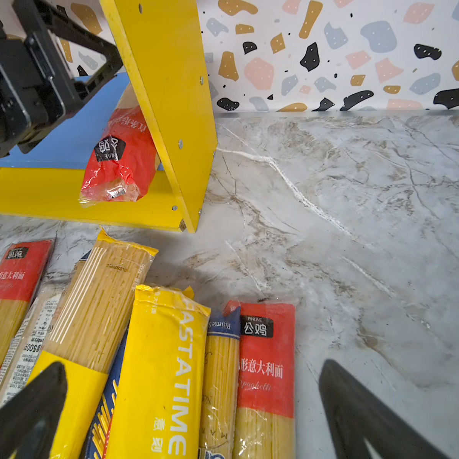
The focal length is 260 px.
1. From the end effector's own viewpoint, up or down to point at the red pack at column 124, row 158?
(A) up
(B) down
(A) up
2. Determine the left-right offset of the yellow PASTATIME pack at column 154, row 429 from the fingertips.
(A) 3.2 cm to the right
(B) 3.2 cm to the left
(B) 3.2 cm to the left
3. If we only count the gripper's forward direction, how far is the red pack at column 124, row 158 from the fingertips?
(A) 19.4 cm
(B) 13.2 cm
(A) 19.4 cm
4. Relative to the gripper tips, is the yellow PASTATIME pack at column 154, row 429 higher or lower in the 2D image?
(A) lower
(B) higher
(A) lower
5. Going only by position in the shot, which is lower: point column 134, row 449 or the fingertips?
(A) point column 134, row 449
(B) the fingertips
(A) point column 134, row 449
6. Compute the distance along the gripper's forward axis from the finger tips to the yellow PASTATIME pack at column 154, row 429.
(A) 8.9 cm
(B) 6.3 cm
(B) 6.3 cm
